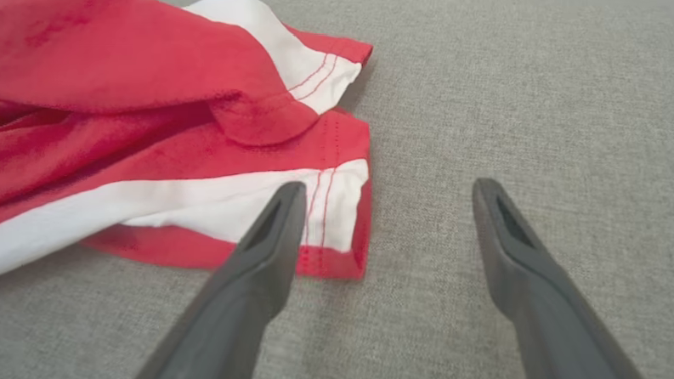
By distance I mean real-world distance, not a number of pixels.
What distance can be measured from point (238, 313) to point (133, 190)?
0.347 ft

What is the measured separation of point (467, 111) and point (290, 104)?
8.7 centimetres

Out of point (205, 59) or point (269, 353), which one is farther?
point (205, 59)

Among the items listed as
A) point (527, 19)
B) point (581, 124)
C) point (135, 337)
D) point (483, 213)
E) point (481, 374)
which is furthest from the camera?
point (527, 19)

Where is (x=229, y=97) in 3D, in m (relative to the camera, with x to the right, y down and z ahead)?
(-0.040, -0.035, 0.166)

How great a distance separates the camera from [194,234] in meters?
0.160

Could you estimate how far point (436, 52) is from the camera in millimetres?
241

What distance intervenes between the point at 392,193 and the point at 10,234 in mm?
140

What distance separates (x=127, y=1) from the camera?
204mm

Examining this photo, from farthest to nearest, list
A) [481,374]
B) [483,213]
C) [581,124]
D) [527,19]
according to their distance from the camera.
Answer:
[527,19], [581,124], [481,374], [483,213]

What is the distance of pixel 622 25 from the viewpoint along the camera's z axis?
24.3 centimetres

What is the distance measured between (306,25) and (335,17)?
2.3 centimetres

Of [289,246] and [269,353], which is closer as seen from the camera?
[289,246]

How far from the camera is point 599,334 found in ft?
0.205

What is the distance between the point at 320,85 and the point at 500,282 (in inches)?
5.15

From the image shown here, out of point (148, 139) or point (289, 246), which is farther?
point (148, 139)

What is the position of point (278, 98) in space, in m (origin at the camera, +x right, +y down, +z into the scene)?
(-0.022, -0.036, 0.170)

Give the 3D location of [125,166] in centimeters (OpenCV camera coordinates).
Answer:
(-8.0, -0.9, 17.5)

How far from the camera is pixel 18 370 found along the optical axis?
0.515 ft

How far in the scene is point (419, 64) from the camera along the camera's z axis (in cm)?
23.3

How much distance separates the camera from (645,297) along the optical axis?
0.125 m

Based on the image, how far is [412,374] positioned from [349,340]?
0.91 inches

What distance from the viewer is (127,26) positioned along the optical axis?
0.634 feet
